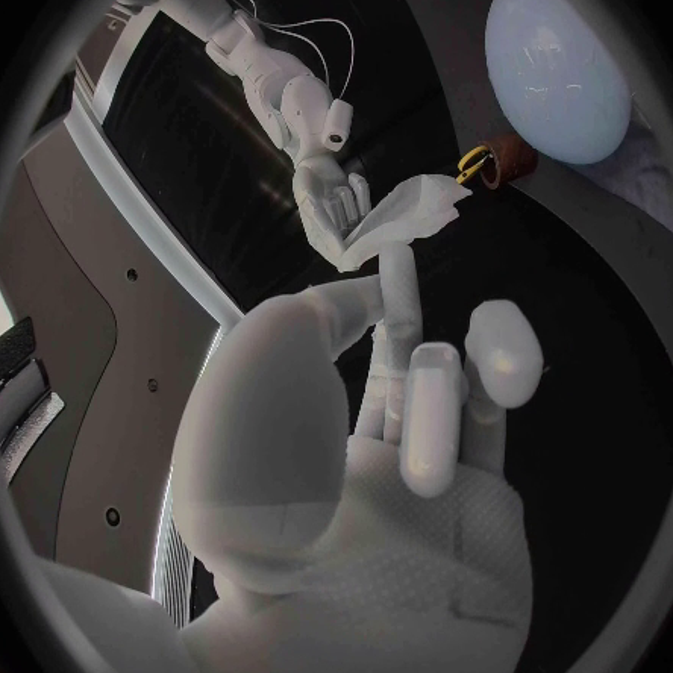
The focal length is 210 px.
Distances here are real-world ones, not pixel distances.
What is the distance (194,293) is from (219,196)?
546 mm

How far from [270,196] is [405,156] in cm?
75.5

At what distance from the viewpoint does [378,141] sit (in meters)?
0.882

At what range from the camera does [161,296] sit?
1018 mm

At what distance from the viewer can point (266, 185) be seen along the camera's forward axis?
39.70 inches

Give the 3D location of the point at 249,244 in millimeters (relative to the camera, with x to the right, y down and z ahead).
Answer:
(-570, -479, 1240)

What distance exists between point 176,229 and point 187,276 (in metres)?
0.324

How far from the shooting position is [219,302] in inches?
54.78

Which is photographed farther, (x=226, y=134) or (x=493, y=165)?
(x=226, y=134)

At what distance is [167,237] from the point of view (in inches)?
43.91

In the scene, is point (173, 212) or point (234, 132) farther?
point (173, 212)

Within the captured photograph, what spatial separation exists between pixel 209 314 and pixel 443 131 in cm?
167.8

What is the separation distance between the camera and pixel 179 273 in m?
1.161

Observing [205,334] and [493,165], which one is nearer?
[493,165]

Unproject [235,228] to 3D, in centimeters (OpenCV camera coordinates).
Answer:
(-64.6, -55.4, 117.3)

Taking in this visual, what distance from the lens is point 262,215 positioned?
3.670ft

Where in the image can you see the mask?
(411, 211)

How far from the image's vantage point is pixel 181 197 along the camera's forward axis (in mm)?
1048
